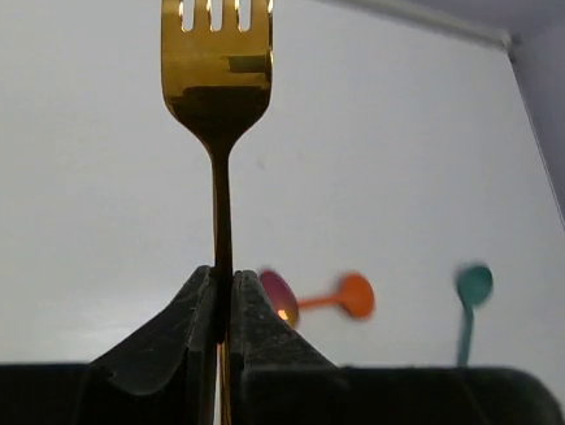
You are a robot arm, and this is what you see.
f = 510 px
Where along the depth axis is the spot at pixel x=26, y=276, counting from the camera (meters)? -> About 0.292 meters from the camera.
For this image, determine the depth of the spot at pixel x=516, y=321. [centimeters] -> Estimated at 55.2 centimeters.
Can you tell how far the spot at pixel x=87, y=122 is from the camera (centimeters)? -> It's roughly 34.3 centimeters from the lens.
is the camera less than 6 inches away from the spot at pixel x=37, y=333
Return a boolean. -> false
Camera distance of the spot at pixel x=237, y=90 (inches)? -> 4.4 inches.
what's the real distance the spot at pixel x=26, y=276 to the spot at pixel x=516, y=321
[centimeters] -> Roughly 48.3 centimeters in a straight line.
